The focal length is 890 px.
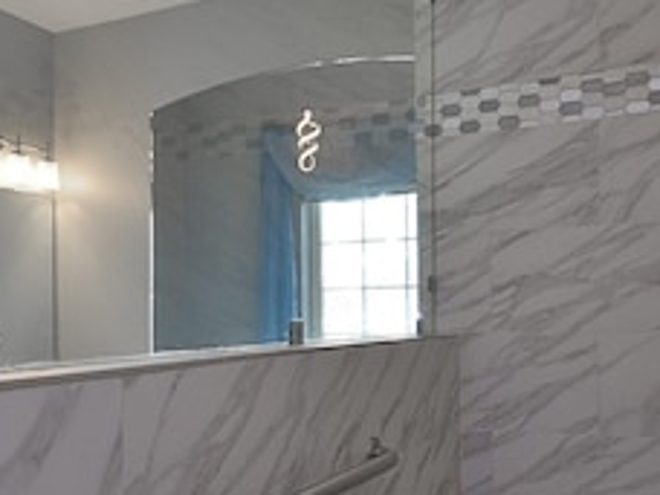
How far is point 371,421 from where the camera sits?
1972 mm

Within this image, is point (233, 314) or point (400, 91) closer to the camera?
point (233, 314)

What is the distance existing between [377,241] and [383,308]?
0.62ft

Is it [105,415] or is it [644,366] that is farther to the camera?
[644,366]

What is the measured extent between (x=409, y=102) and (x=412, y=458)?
1.06 metres

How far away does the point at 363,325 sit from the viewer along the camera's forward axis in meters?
2.24

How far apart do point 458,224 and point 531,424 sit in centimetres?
65

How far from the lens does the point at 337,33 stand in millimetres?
2269

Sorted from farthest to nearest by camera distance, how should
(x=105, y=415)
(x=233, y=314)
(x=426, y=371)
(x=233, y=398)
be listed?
(x=426, y=371) → (x=233, y=314) → (x=233, y=398) → (x=105, y=415)

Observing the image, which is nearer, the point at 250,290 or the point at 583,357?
the point at 250,290

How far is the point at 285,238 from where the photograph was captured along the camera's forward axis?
6.69 feet

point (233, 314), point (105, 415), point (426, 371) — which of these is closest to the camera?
point (105, 415)

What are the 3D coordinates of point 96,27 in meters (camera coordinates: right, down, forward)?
(-0.38, -0.35, 1.47)

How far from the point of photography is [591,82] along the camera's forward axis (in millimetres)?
2756

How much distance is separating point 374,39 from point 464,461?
1.27 m

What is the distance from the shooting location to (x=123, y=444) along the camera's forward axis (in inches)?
42.8

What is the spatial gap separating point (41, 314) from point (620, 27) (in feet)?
6.75

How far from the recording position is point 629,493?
259 centimetres

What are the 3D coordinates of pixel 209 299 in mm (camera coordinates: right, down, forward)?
(-230, 101, 1676)

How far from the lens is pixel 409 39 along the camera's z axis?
2.75m

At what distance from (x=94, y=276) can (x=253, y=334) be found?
0.43m

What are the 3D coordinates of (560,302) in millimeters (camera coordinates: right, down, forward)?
(664, 175, 2723)

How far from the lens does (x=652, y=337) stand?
262 cm
